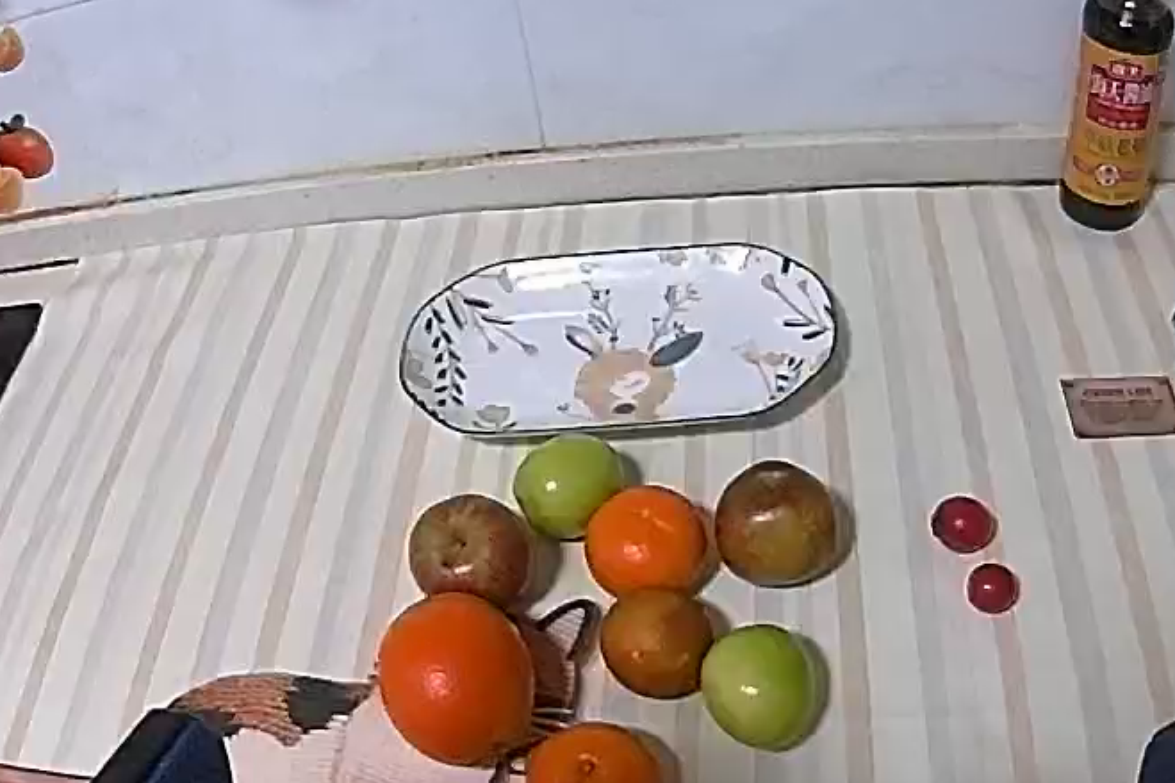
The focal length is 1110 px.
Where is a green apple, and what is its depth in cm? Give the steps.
Location: (753, 678)
Opposite edges: (760, 625), (760, 748)
Size in the image = 748 - 625 = 123 px
Real size ≈ 5.9 cm
Depth = focal length · real size / size in the image = 1110 · 5.9 / 123 = 53.2 cm
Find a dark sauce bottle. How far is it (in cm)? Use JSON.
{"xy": [1129, 27], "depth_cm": 64.4}
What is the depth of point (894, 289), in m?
0.736
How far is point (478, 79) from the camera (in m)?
0.760
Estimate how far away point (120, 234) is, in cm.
84.0
